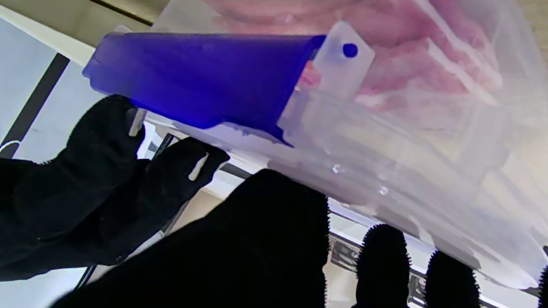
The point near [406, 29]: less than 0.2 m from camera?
Yes.
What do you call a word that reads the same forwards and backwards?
A palindrome
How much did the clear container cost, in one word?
Unknown
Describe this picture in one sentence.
Black gripper fingers are next to a clear plastic container with a blue latch and something pink and white inside it.
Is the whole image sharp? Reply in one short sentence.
No, the image looks somewhat soft and blurry.
